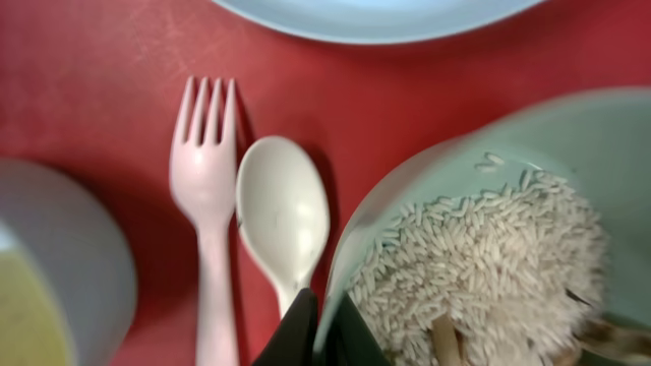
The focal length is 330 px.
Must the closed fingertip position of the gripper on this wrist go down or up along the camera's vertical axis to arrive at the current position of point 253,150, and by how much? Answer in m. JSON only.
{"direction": "up", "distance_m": 0.046}

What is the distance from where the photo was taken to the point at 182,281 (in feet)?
0.47

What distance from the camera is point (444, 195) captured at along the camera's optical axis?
0.11 meters

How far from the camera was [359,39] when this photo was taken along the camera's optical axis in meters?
0.09

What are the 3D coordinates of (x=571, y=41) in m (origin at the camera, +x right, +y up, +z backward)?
(0.079, 0.045, -0.104)

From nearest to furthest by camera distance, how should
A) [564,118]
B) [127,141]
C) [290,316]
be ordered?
[290,316] < [564,118] < [127,141]

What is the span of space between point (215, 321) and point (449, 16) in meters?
0.14

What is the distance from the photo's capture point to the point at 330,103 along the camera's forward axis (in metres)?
0.12

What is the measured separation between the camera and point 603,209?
0.11 meters

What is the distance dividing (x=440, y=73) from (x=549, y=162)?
0.05 m

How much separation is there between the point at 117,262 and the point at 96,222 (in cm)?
1.8

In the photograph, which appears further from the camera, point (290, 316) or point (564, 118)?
point (564, 118)

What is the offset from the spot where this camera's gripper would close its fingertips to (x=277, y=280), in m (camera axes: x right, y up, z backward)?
(-0.017, -0.002, -0.029)

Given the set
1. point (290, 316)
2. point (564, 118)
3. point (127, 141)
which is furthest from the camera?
point (127, 141)

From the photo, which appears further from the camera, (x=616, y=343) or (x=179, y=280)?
(x=179, y=280)

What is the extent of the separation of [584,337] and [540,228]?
4.2cm

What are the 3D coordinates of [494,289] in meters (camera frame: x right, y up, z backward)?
(0.058, -0.036, -0.110)

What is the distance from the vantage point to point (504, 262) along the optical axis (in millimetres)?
109

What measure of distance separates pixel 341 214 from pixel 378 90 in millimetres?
47

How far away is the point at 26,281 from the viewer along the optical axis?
0.09m

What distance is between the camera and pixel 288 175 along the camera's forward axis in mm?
115

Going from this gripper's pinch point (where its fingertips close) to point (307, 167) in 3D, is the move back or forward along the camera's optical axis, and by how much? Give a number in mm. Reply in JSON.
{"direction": "forward", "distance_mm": 19}

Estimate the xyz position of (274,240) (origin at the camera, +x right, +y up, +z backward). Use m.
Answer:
(-0.018, -0.021, -0.122)

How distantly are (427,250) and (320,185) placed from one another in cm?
4.2

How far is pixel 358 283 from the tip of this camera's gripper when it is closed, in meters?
0.01

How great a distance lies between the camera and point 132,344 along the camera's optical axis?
15.4 cm

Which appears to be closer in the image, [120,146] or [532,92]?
[532,92]
